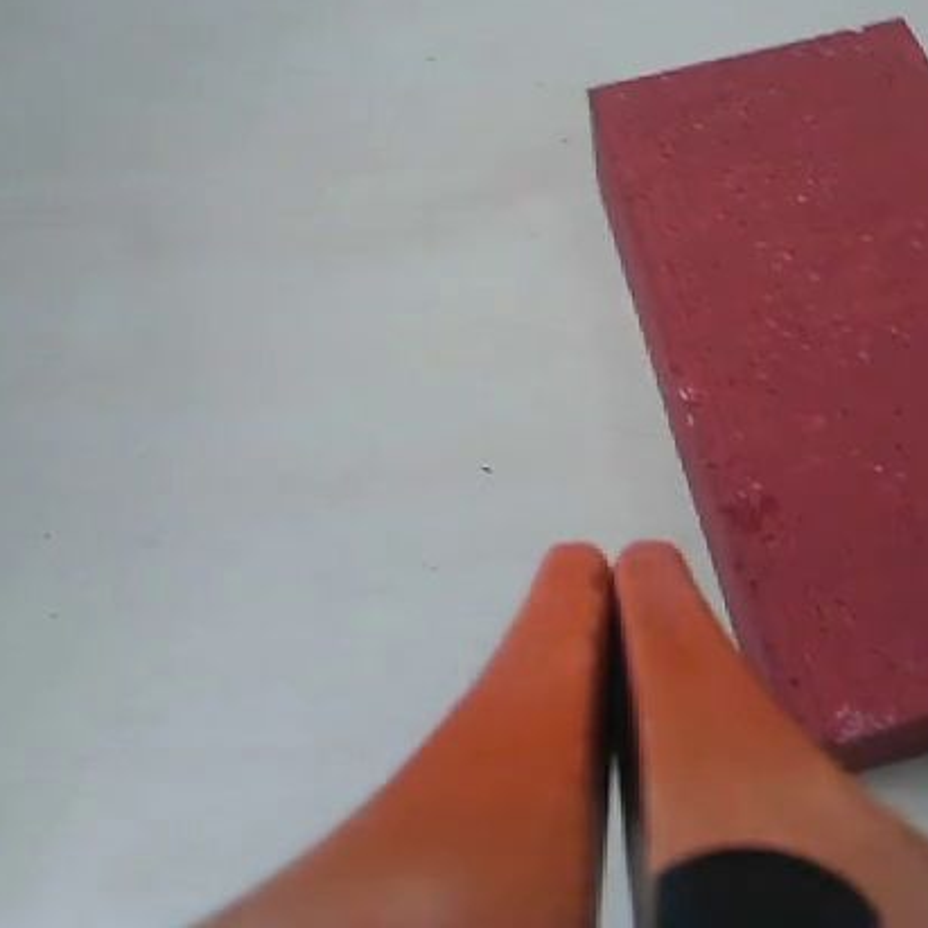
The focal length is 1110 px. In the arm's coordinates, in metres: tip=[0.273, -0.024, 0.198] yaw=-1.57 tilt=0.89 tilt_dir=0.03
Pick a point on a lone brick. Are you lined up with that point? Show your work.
Lone brick: at (895, 364)
Spot straight below the gripper: (630, 855)
Error right in the image ≈ 0.079 m
Error up in the image ≈ 0.125 m
Image right, in the arm's axes = (cos(yaw), sin(yaw)) = (cos(-1.57), sin(-1.57)) = (0.001, -1.000)
Image up, in the arm's axes = (-sin(yaw), cos(yaw)) = (1.000, 0.001)
Move = error right × image right + error up × image up = 0.079 × (0.001, -1.000) + 0.125 × (1.000, 0.001) = (0.125, -0.079) m
Goal = tip + move = (0.273, -0.024) + (0.125, -0.079) = (0.398, -0.103) m
Distance to move = √(0.125² + (-0.079)²) = 0.148 m
Lined up (within 0.02 m)? 0.148 ≥ 0.02, so no
